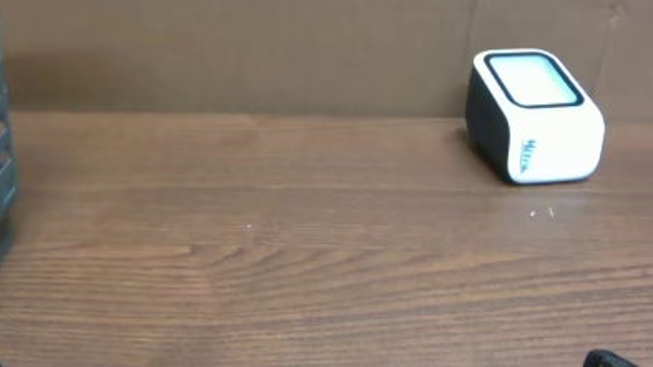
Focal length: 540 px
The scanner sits 45.4 cm from the camera.
